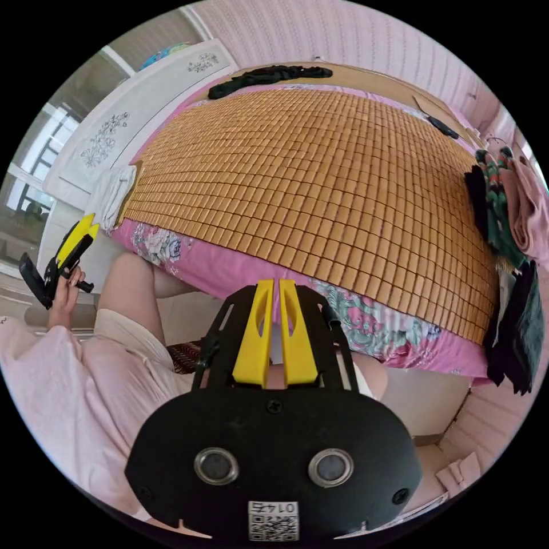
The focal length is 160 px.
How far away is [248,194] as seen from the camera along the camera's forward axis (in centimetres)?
33.0

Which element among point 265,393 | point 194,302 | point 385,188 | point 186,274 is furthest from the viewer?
point 194,302

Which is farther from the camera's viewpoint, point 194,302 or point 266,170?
point 194,302

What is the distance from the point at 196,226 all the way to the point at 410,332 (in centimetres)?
51.7

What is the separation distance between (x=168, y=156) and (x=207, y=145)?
9.10 inches

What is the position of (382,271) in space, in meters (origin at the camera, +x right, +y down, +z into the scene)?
(0.197, -0.014, 0.252)

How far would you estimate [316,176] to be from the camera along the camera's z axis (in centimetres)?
30.3

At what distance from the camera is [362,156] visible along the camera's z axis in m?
0.288

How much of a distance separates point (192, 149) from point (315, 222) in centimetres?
54.8

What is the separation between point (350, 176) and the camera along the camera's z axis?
28.6 centimetres

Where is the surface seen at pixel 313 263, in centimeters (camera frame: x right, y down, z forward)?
(6.8, -2.9, 28.0)

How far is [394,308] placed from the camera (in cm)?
23.8

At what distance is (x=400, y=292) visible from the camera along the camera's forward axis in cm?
23.9

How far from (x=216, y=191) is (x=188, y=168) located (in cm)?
19.5

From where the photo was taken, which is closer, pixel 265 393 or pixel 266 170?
pixel 265 393

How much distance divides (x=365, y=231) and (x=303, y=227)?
0.120m

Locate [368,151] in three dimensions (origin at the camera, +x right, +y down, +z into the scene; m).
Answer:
(0.237, -0.324, 0.284)

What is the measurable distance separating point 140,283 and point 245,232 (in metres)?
0.350

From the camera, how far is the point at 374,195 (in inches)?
10.59

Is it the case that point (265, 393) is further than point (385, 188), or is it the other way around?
point (385, 188)

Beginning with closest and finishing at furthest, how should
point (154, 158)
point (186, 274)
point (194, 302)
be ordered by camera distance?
1. point (186, 274)
2. point (154, 158)
3. point (194, 302)

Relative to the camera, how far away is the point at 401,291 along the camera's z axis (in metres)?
0.239

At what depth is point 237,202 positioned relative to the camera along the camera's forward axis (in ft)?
1.092
